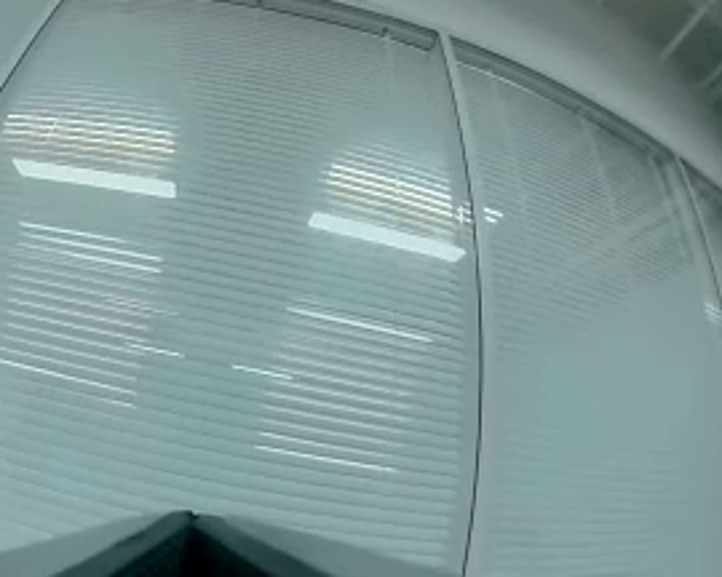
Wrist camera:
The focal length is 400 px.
Pixel (x=44, y=9) has a depth from the camera of 73.8 centimetres.
The z-distance from the camera to pixel (x=332, y=78) is 96.4 centimetres.
Going straight from pixel (x=482, y=140) to pixel (x=306, y=70) covers 47.3 centimetres.
From where the picture was taken, pixel (x=306, y=70) is about 94.6 centimetres away.
From pixel (x=332, y=78) to pixel (x=65, y=506) it is 106.2 centimetres.
